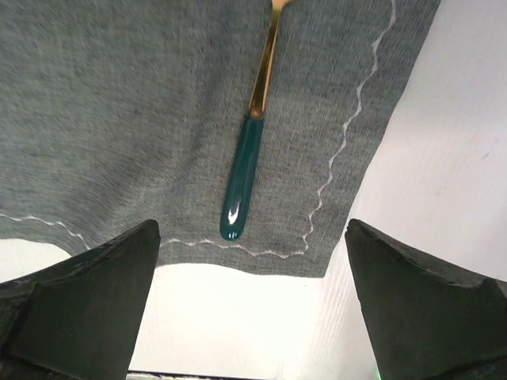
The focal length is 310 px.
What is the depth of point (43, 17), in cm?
14.8
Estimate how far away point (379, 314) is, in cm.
11.0
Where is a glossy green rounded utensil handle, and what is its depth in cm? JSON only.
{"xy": [233, 219], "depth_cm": 19.8}
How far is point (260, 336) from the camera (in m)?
0.277
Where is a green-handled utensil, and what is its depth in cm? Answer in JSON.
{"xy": [236, 202], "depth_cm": 19.2}
